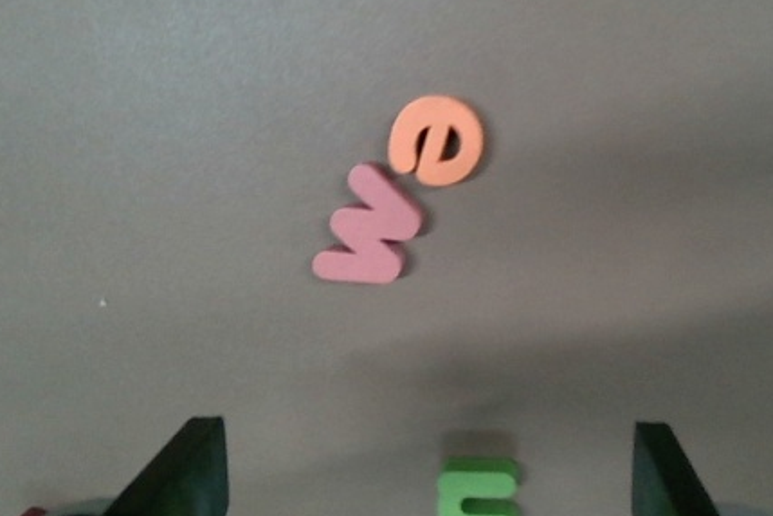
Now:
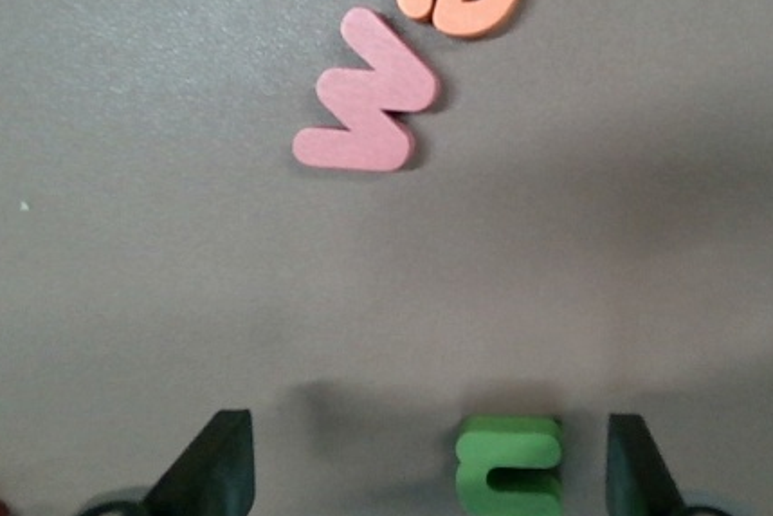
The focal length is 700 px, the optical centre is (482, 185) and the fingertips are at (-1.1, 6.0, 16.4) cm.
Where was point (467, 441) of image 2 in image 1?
[445, 478]
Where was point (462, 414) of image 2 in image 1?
[441, 456]
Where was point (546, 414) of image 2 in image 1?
[505, 455]
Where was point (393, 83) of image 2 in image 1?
[388, 220]
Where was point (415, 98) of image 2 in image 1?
[405, 230]
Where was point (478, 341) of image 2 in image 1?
[453, 403]
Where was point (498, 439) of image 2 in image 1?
[468, 476]
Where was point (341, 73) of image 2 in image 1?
[348, 212]
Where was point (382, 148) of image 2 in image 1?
[380, 267]
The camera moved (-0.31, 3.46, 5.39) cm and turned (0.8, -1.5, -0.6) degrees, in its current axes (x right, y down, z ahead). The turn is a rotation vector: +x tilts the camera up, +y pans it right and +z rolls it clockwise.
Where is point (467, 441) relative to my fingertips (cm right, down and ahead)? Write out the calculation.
In image 1: (445, 478)
Lens distortion: small
Without the rotation = (445, 478) rotated by (-0.8, 1.5, 0.6) degrees = (460, 489)
Shift in y = 489 - 441 = 48 px
Pixels from centre = 489 - 185 = 304 px
Depth = (focal length · move down - pixels from centre · move ahead) / shift = (700 · 3.46 - 304 · 5.39) / 48 = (2422 - 1638.56) / 48 = 783.44 / 48 = 16.3 cm
Right of the camera = (x - centre x) · depth / focal length = (467 - 482) · 16.3 / 700 = -0.3 cm
Down from the camera = (y - centre y) · depth / focal length = (441 - 185) · 16.3 / 700 = 6.0 cm
From the fingertips = (right, down, depth) - fingertips = (-0.3, 6.0, 16.3) - (-1.1, 6.0, 16.4) = (0.8, 0.0, -0.1) cm
If I closed now, would that point be between the fingertips? yes
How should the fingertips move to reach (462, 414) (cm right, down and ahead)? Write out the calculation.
In image 1: (441, 456)
Lens distortion: small
Without the rotation = (441, 456) rotated by (-0.8, 1.5, 0.6) degrees = (456, 467)
Shift in y = 467 - 414 = 53 px
Pixels from centre = 467 - 185 = 282 px
Depth = (focal length · move down - pixels from centre · move ahead) / shift = (700 · 3.46 - 282 · 5.39) / 53 = (2422 - 1519.98) / 53 = 902.02 / 53 = 17.0 cm
Right of the camera = (x - centre x) · depth / focal length = (462 - 482) · 17.0 / 700 = -0.5 cm
Down from the camera = (y - centre y) · depth / focal length = (414 - 185) · 17.0 / 700 = 5.6 cm
From the fingertips = (right, down, depth) - fingertips = (-0.5, 5.6, 17.0) - (-1.1, 6.0, 16.4) = (0.6, -0.4, 0.6) cm
If I closed now, would that point be between the fingertips? maybe
